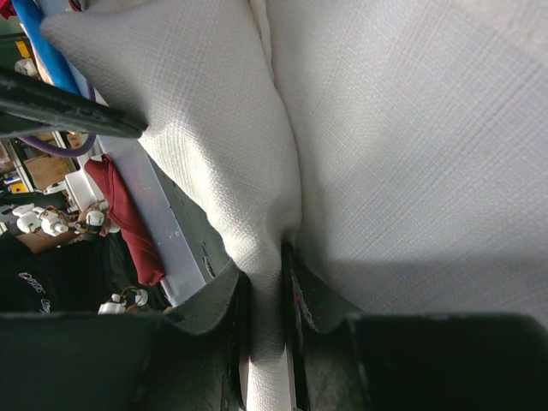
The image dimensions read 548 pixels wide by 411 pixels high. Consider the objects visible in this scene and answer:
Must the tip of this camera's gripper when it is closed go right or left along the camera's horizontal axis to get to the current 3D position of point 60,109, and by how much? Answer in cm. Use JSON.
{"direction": "left", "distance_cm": 5.0}

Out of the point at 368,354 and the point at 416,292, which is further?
the point at 416,292

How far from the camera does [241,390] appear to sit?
0.304 feet

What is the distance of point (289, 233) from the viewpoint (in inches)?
4.99

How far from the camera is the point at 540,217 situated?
61mm

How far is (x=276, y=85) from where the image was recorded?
0.11 meters

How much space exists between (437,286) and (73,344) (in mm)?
85

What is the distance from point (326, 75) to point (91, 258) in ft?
3.72

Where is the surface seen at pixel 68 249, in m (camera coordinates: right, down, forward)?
(-0.625, 0.132, 1.015)

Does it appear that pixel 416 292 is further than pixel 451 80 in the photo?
Yes

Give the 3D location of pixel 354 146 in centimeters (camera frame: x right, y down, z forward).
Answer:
(2.3, -1.7, 9.4)

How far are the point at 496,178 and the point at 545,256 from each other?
0.68 inches

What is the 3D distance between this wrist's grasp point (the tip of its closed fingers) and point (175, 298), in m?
0.51

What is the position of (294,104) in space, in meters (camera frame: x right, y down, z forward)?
(0.007, -0.033, 0.108)

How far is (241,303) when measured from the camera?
0.09 meters

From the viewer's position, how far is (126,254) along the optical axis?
3.332 ft

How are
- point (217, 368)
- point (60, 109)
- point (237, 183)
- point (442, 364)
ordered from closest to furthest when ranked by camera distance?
point (442, 364) < point (217, 368) < point (60, 109) < point (237, 183)

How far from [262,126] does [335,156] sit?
24 mm

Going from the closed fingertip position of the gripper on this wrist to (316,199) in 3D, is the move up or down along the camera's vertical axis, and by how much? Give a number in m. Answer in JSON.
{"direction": "up", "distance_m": 0.023}

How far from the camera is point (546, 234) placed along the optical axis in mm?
61

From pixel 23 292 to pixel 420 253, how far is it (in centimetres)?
107.1

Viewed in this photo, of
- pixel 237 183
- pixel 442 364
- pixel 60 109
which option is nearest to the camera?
pixel 442 364

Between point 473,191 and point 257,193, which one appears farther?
point 257,193

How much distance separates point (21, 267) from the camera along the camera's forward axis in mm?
902

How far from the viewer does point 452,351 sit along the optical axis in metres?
0.03

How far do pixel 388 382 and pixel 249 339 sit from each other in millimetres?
89

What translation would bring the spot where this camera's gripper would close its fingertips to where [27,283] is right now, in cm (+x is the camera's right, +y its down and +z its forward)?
(-65.7, 18.8, 74.3)
